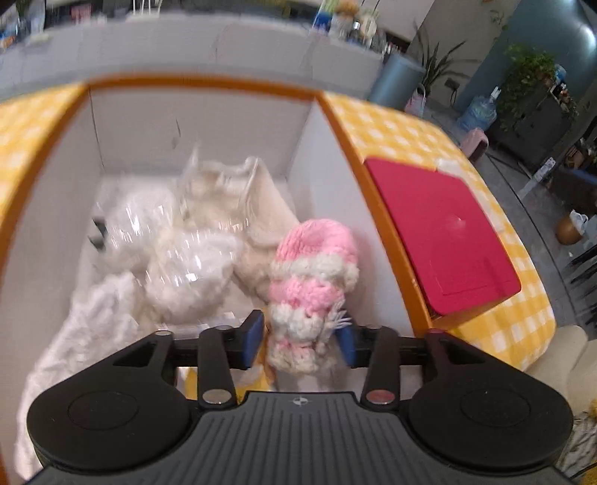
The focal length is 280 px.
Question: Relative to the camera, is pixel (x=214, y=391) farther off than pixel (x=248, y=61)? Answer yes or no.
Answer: no

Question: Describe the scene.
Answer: A black gripper with blue fingertips reaches into an open, white-walled container holding a pink and white striped knitted item, clear plastic bundles and pale cloth. Around it is a yellow and white checkered table covering with a flat pinkish-red object on the right. Behind are a grey floor, green plants and a large water bottle.

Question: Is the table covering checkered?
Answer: Yes, it's yellow and white checkered.

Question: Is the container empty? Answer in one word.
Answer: No

